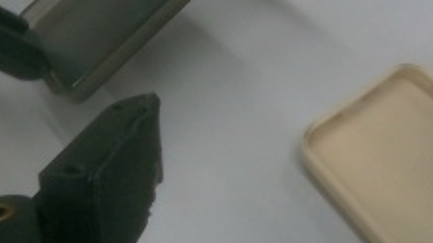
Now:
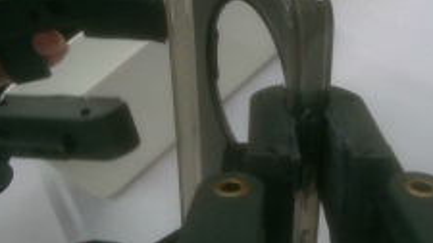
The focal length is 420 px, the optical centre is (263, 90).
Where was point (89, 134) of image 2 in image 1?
moved
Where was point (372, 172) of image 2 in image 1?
on the gripper
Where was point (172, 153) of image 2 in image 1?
out of view
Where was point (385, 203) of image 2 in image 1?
on the gripper
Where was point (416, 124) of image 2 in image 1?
out of view
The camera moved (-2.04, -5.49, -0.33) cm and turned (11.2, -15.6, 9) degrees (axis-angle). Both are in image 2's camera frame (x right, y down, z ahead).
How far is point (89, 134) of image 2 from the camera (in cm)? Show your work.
In image 1: it moved, so can't triangulate
Depth by eye ~ 13.7 cm
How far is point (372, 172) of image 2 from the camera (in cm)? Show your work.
In image 1: it moves with the camera, so can't triangulate
Depth by eye ~ 7.3 cm
